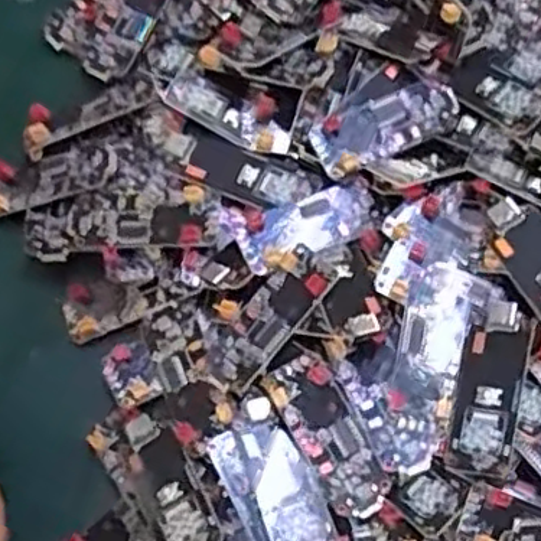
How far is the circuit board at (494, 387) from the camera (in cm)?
24.9
